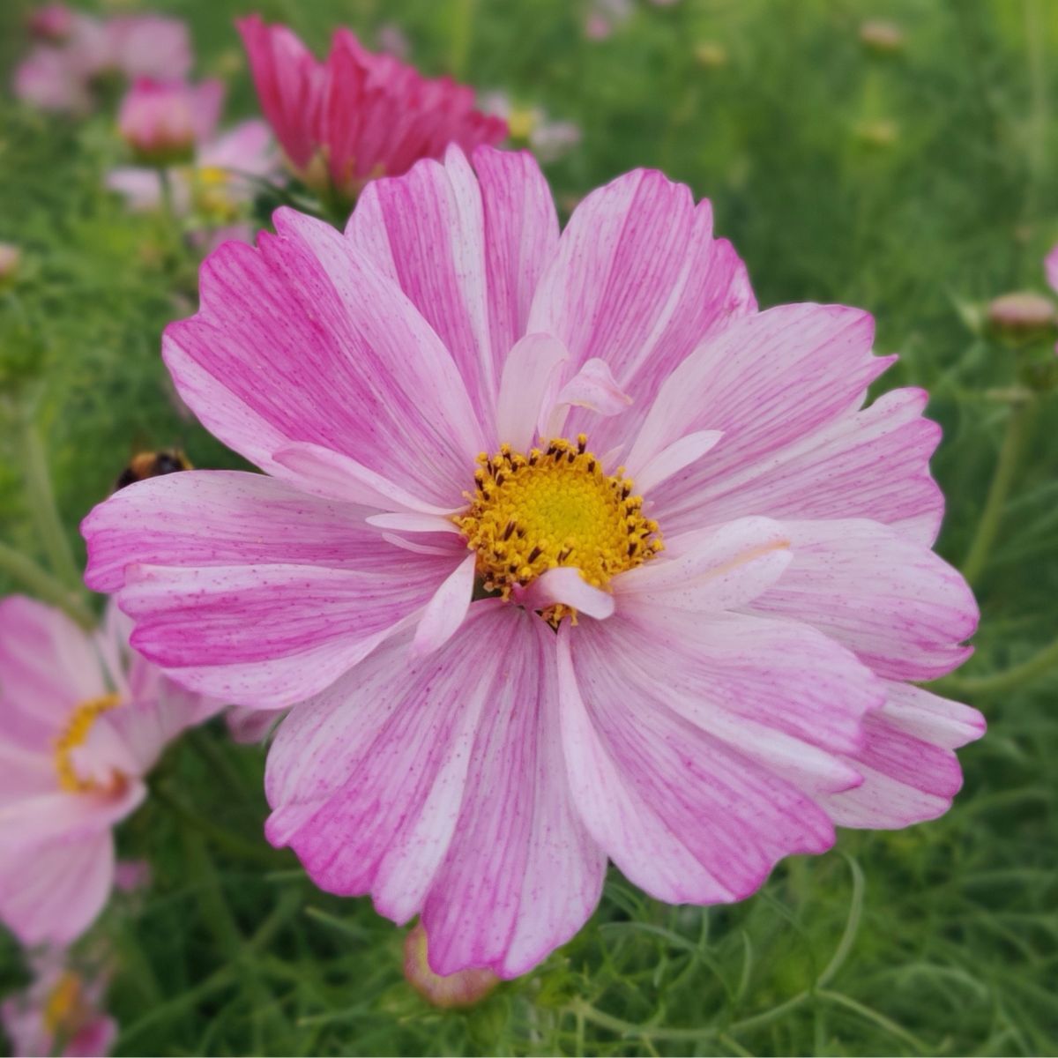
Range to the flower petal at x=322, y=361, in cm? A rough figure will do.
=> 16 cm
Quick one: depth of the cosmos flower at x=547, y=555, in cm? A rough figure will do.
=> 16 cm
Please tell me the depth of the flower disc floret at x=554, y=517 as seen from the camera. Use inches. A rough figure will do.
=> 7 in
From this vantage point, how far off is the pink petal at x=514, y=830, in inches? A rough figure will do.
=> 6 in
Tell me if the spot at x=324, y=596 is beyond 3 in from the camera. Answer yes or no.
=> Yes
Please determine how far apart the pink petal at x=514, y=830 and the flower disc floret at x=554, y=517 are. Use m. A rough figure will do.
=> 0.03 m
